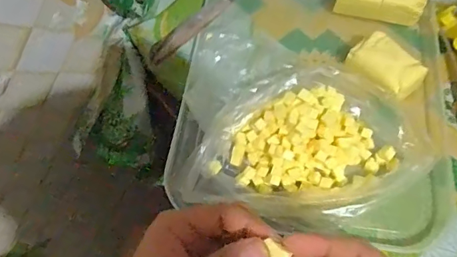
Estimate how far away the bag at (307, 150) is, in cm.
36.2
